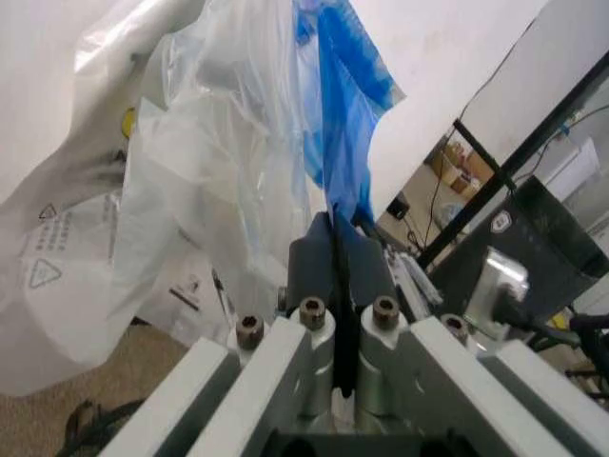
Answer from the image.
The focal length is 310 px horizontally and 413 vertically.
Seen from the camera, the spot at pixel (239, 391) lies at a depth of 2.5 inches.
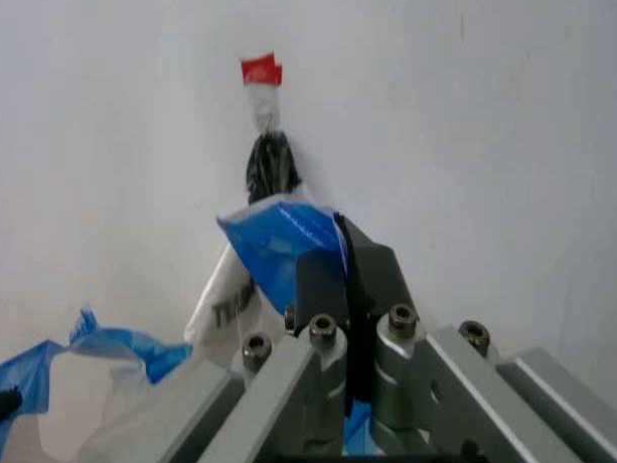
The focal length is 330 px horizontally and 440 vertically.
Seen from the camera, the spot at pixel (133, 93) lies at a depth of 20.2 inches.
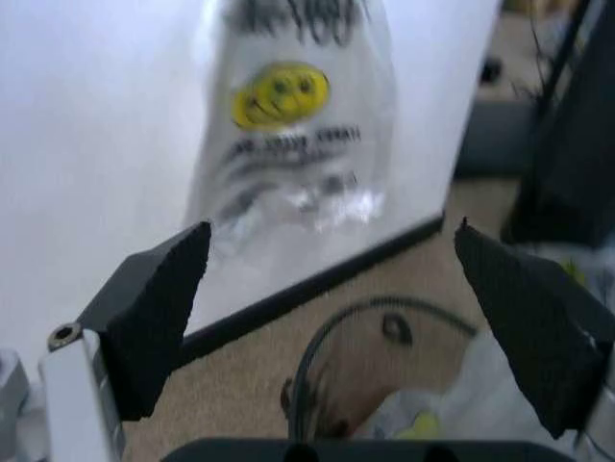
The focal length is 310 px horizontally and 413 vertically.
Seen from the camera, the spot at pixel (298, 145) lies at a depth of 18.6 inches.
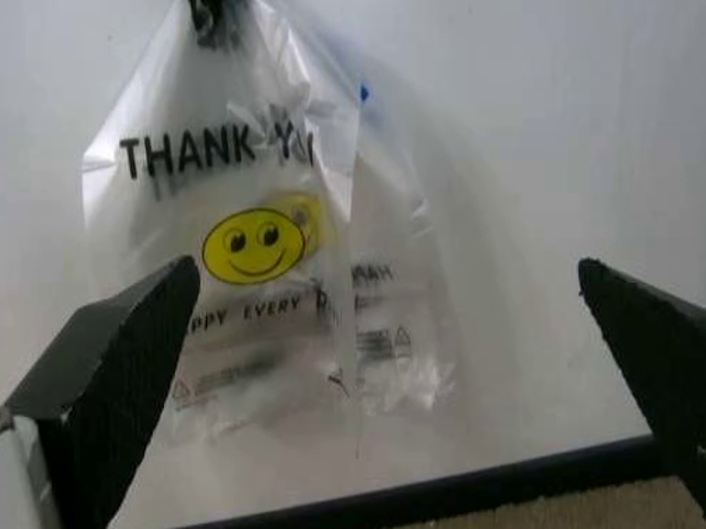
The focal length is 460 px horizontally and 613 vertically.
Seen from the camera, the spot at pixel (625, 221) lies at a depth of 20.1 inches.
